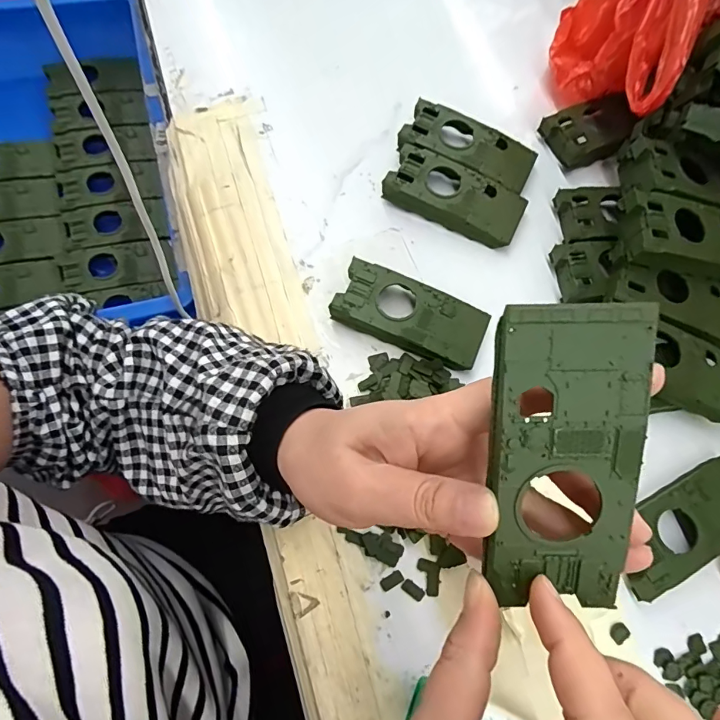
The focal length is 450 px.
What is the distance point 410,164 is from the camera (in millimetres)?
357

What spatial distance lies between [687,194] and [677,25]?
0.103 m

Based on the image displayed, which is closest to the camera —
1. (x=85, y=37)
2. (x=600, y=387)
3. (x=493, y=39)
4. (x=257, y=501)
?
(x=600, y=387)

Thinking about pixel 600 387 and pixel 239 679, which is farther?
pixel 239 679

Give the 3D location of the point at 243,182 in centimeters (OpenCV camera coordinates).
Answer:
(-8.8, -13.4, 37.2)

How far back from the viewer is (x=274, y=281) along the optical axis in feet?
1.097

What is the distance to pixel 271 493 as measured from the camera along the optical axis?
0.778 feet

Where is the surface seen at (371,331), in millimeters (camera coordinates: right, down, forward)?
(9, -17, 310)

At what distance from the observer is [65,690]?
0.611 feet

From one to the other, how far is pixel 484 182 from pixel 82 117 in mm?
424

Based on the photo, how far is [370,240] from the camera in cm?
35.6

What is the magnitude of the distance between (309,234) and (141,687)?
11.96 inches

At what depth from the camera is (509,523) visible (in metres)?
0.142

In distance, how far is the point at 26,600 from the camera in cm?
19.0

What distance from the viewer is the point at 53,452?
279mm

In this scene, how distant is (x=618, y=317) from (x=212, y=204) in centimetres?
31.1

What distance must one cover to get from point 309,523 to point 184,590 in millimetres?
148

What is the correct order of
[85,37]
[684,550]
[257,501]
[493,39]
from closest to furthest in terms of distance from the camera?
[257,501], [684,550], [85,37], [493,39]

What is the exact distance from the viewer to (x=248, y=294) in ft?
1.085

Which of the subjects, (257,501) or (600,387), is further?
(257,501)

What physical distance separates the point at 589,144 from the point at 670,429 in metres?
0.227

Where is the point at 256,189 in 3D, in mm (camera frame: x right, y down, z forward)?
(-79, -128, 371)

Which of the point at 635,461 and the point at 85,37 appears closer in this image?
the point at 635,461
